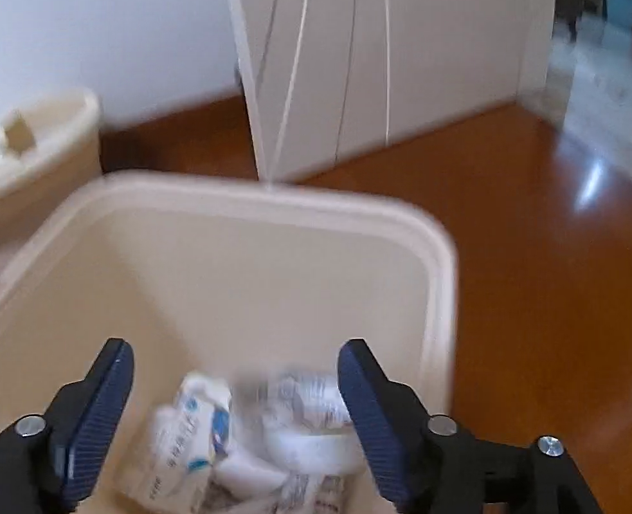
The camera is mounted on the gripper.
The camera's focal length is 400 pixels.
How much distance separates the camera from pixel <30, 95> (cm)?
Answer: The distance between the lens and pixel <30, 95> is 55.9 centimetres.
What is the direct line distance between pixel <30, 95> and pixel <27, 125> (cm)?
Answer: Pixel <30, 95> and pixel <27, 125> are 6.8 centimetres apart.
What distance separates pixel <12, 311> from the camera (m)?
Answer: The depth of pixel <12, 311> is 0.184 metres.
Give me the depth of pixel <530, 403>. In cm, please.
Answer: The camera is separated from pixel <530, 403> by 38.6 centimetres.
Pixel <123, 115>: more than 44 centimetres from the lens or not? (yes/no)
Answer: yes
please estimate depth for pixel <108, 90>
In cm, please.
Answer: Pixel <108, 90> lies at roughly 64.1 centimetres from the camera.
